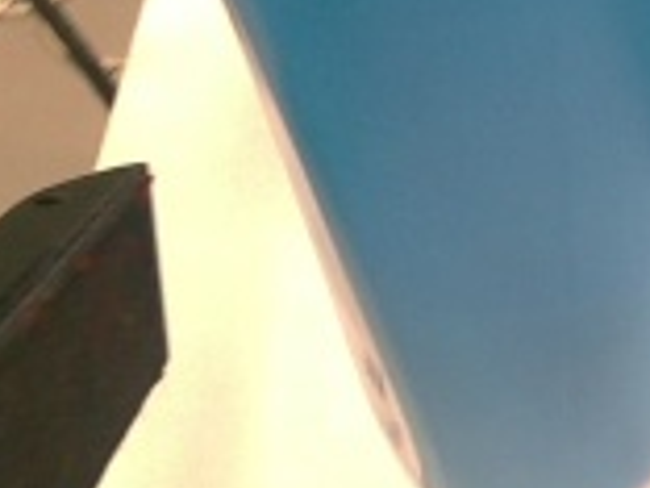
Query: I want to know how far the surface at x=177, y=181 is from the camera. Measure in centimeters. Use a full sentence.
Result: The surface at x=177, y=181 has a depth from the camera of 38.2 centimeters.
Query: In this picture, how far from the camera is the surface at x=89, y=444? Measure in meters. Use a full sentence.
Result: The camera sees the surface at x=89, y=444 at a depth of 0.086 meters.
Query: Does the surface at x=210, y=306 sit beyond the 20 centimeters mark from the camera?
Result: yes
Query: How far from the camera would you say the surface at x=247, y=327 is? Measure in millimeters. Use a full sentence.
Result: In camera coordinates, the surface at x=247, y=327 has a depth of 331 millimeters.
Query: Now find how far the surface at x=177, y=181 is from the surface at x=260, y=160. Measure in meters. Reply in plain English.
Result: Straight-line distance, the surface at x=260, y=160 to the surface at x=177, y=181: 0.035 meters.
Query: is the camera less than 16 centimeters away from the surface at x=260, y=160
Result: no
